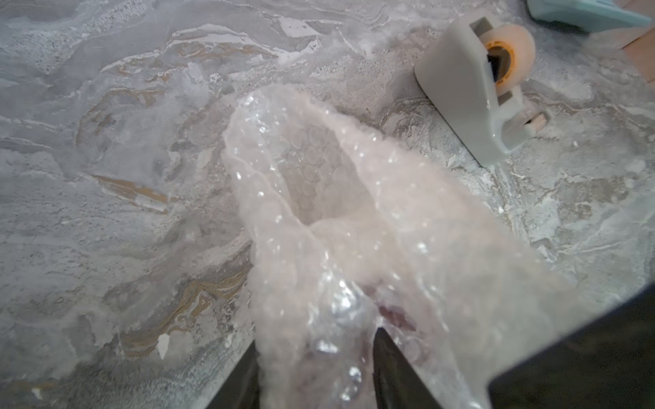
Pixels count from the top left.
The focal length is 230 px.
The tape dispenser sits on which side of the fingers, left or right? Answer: From what I can see, right.
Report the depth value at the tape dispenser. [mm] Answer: About 192 millimeters from the camera.
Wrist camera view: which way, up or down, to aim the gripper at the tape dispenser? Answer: Up in the wrist-cam view.
